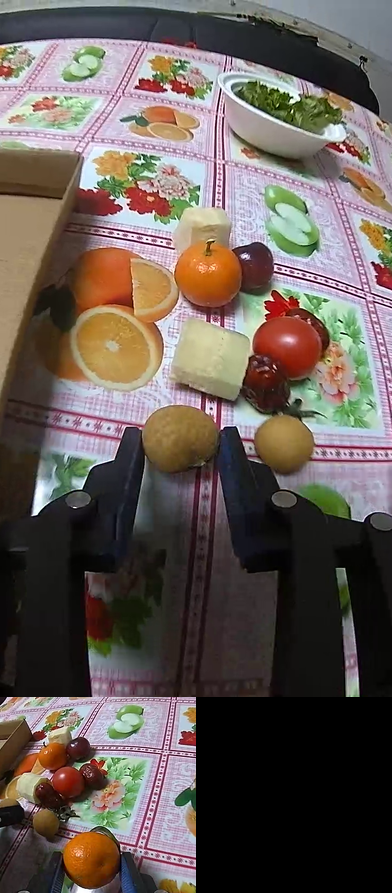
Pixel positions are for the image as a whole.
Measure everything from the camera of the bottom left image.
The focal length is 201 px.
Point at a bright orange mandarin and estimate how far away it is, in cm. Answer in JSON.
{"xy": [91, 860], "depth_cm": 10.5}
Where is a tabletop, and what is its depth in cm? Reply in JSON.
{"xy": [150, 764], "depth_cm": 21.0}
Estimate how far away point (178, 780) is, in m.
0.186
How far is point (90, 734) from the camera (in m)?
0.276
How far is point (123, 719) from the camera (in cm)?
27.4
